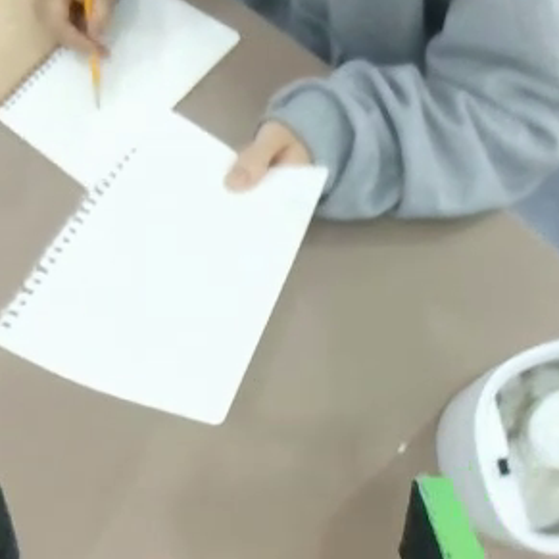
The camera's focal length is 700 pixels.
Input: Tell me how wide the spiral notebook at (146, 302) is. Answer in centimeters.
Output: 13.4 cm
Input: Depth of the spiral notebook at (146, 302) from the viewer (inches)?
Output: 15.4 in
